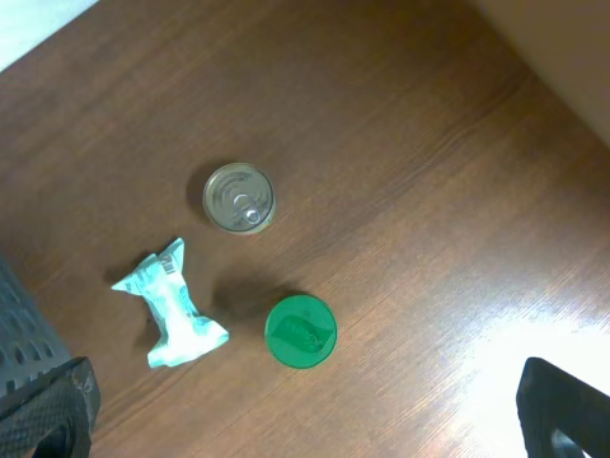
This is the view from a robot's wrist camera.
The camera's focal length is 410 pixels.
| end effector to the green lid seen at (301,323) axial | 9.1 inches. |
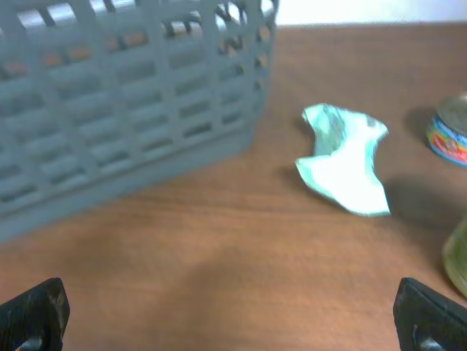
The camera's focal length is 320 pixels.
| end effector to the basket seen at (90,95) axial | 5.5 inches. |
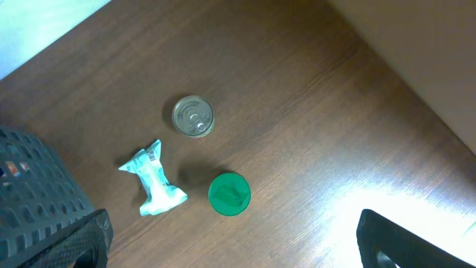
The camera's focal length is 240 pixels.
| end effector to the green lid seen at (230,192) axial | 9.0 inches. |
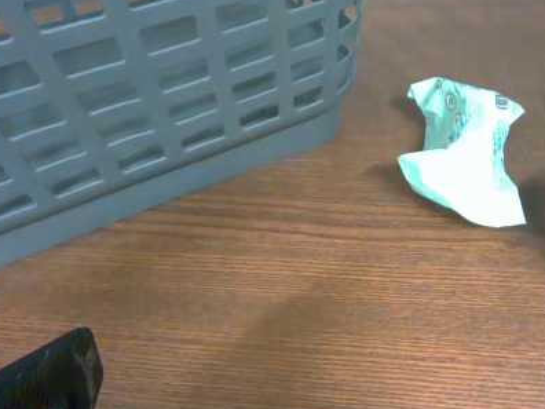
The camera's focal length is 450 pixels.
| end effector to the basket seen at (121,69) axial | 5.6 inches. |
